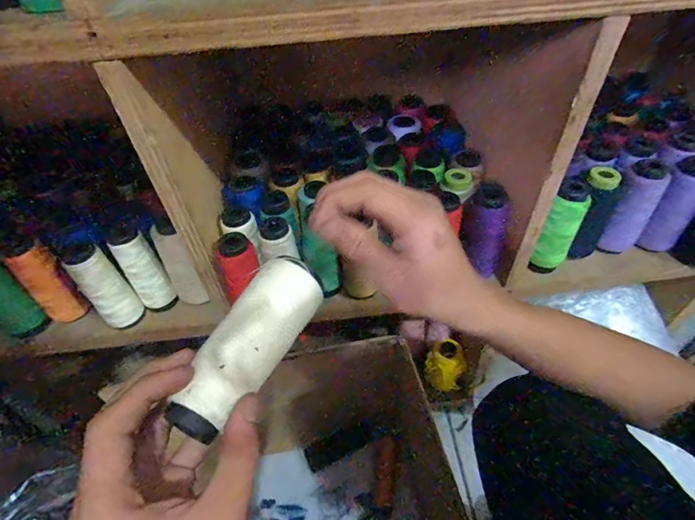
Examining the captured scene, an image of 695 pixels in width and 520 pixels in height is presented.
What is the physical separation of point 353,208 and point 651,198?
0.421m

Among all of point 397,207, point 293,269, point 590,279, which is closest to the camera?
point 397,207

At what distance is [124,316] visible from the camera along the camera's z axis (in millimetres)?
437

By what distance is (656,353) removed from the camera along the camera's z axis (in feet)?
1.034

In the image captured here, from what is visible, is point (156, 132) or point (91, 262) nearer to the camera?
point (156, 132)

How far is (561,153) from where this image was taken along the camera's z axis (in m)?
0.343

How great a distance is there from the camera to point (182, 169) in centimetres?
32.7

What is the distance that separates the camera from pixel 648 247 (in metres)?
0.495

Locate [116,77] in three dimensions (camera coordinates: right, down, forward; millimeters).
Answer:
(-153, -120, 254)

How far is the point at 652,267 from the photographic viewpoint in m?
0.512

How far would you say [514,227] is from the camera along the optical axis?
0.427 metres

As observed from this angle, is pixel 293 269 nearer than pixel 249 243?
Yes

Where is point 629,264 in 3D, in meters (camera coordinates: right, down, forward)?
(0.374, 0.006, 0.511)

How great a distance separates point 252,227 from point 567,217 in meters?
0.338

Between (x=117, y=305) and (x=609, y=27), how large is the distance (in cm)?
51.1

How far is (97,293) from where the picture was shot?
1.334 ft

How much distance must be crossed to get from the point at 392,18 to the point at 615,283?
0.481m

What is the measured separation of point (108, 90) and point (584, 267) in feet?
1.779

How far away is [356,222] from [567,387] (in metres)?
0.214

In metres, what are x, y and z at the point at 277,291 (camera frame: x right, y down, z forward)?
(-0.042, 0.019, 0.233)

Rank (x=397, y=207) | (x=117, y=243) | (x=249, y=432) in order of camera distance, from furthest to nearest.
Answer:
(x=117, y=243) → (x=397, y=207) → (x=249, y=432)

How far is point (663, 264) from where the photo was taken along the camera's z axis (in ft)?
1.661

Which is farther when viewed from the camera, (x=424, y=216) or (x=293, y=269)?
(x=293, y=269)
